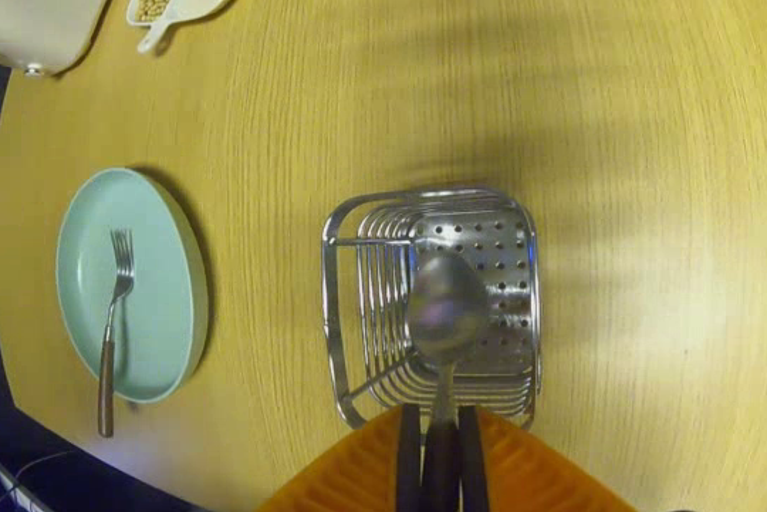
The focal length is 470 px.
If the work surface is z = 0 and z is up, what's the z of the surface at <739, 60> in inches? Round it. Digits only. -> 0
